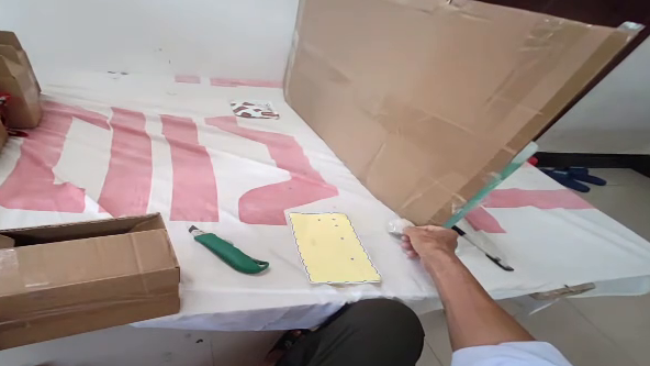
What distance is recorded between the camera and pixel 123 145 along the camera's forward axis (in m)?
0.730

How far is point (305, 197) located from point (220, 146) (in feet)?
0.914

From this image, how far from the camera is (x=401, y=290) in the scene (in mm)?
549

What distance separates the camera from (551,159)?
7.719 feet

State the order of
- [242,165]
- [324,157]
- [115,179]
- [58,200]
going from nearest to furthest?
[58,200]
[115,179]
[242,165]
[324,157]

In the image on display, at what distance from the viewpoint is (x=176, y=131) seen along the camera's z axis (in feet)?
2.724

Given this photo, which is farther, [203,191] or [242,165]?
[242,165]

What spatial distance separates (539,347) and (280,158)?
0.626 m

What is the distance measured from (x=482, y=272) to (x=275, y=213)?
0.380 metres

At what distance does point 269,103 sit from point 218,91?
199 millimetres

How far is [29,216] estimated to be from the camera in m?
0.474

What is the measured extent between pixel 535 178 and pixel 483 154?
1.860 feet

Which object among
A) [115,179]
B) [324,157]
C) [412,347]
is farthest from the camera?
[324,157]

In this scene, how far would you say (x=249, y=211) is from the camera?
626mm

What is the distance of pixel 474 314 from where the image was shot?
410 millimetres

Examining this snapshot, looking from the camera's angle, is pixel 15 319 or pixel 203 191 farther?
pixel 203 191

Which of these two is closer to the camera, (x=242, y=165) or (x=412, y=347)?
(x=412, y=347)

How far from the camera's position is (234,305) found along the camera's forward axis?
1.431 feet

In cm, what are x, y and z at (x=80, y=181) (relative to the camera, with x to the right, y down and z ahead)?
(-46.2, -1.0, 58.4)

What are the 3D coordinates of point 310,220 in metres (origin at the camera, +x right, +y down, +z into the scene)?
(-0.029, 0.090, 0.649)

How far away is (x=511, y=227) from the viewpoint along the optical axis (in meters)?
0.789

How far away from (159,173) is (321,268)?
0.413m

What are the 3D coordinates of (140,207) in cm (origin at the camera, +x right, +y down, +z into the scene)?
(-33.1, 5.2, 56.8)
